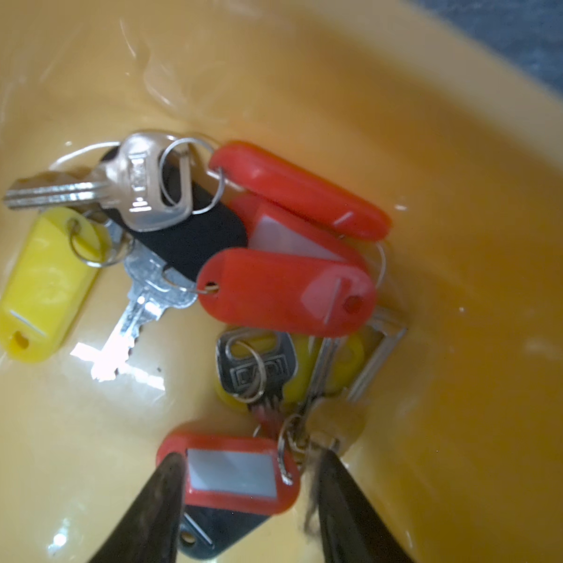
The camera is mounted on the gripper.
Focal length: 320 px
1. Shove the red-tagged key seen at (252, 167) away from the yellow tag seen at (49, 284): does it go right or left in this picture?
Right.
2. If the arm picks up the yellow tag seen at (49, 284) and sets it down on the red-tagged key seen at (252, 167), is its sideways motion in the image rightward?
Yes.
